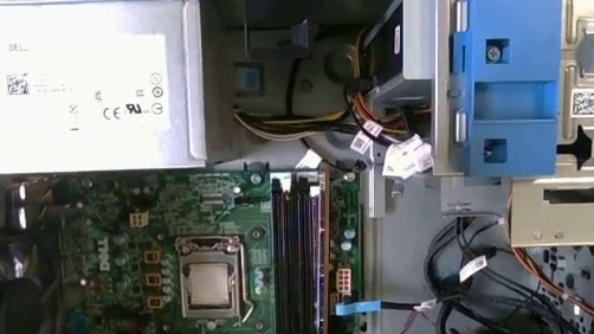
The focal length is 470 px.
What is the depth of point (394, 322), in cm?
39.4
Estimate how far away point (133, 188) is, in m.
0.363
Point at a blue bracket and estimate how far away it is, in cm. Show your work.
Position in the image: (508, 52)
Endpoints: (454, 81), (559, 81)
Size in the image = 559 - 454 = 105 px
Physical size ≈ 4.4 cm
Distance from the camera = focal length × physical size / size in the image = 470 × 4.4 / 105 = 19.7 cm
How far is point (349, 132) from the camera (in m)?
0.355
